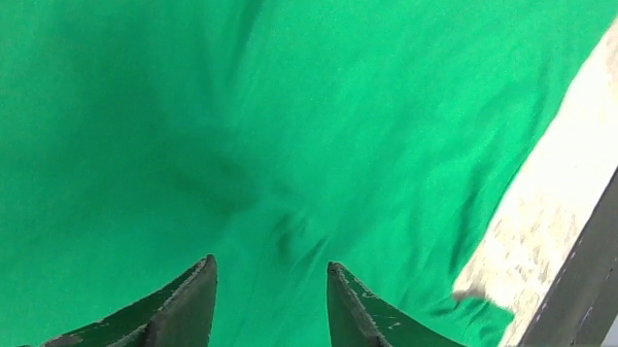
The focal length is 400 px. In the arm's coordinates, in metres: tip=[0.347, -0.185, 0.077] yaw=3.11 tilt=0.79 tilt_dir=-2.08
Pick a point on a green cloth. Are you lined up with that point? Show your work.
Green cloth: at (284, 124)
Where the gripper would land if lowered vertically: (223, 232)
Gap right in the image ≈ 0.033 m
Gap up in the image ≈ 0.055 m
Image right, in the arm's axes = (cos(yaw), sin(yaw)) = (cos(3.11), sin(3.11)) = (-1.000, 0.032)
Image up, in the arm's axes = (-sin(yaw), cos(yaw)) = (-0.032, -1.000)
Move = gap right · image right + gap up · image up = 0.033 · (-1.000, 0.032) + 0.055 · (-0.032, -1.000) = (-0.035, -0.054) m
New position = tip + move = (0.347, -0.185) + (-0.035, -0.054) = (0.312, -0.239) m
Length of the move = √((-0.035)² + (-0.054)²) = 0.064 m
Lined up (within 0.02 m)? 0.064 ≥ 0.02, so no
